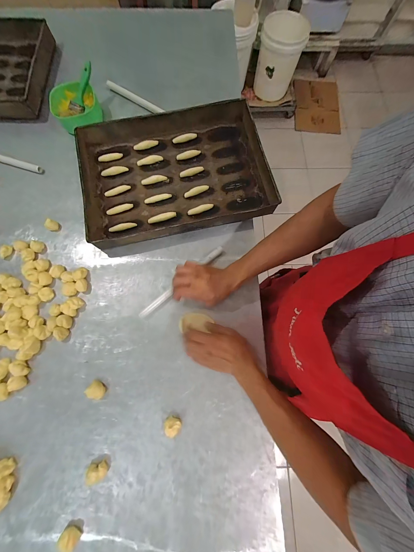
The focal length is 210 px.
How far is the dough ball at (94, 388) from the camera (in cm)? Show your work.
Opposite edges: (101, 380), (89, 398)
True size ~ 4.9 cm
Size in pixels = sqrt((101 - 89)**2 + (398 - 380)**2) = 22 px
Distance = focal length * true size / size in pixels = 210 * 4.9 / 22 = 46.8 cm
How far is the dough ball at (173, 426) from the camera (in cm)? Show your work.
Opposite edges: (172, 414), (172, 438)
True size ~ 5.3 cm
Size in pixels = 438 - 414 = 24 px
Distance = focal length * true size / size in pixels = 210 * 5.3 / 24 = 46.4 cm
